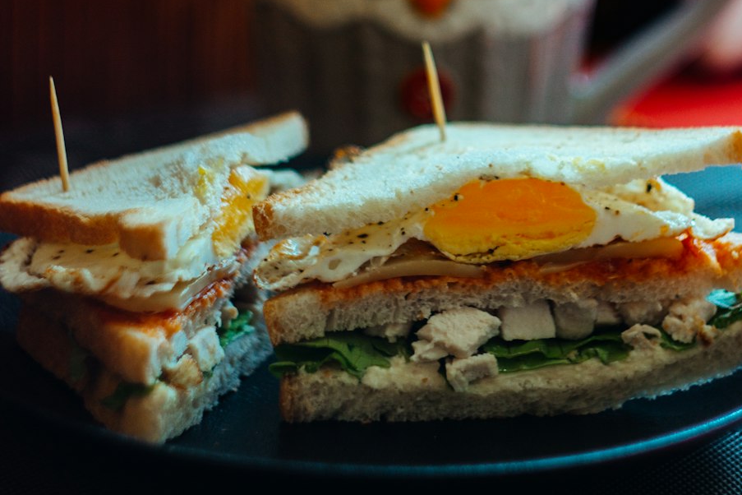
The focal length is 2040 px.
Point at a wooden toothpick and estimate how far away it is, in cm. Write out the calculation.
Position in the image: (59, 136)
Endpoints: (51, 76), (66, 191)
Span in pixels = sqrt((66 - 51)^2 + (191 - 76)^2) = 116 px
True span ≈ 2.7 cm
Depth = focal length * true span / span in pixels = 2040 * 2.7 / 116 = 47.5 cm
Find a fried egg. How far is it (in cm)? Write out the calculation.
Position in the image: (494, 228)
Endpoints: (261, 265), (730, 220)
Span in pixels = sqrt((730 - 261)^2 + (265 - 220)^2) = 471 px
True span ≈ 10.7 cm
Depth = focal length * true span / span in pixels = 2040 * 10.7 / 471 = 46.3 cm
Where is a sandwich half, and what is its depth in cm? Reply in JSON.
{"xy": [509, 276], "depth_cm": 45.9}
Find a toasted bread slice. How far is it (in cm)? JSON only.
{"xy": [535, 385], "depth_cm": 44.9}
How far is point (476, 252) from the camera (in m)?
0.462
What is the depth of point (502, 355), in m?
0.455
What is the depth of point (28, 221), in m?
0.467
